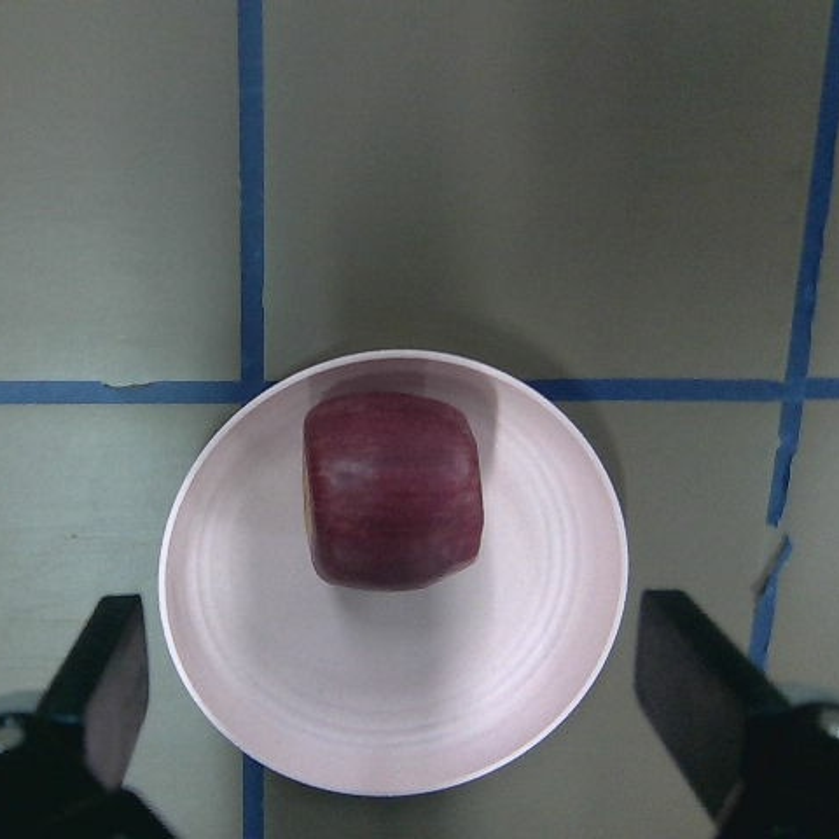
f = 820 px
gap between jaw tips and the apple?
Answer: 13.4 cm.
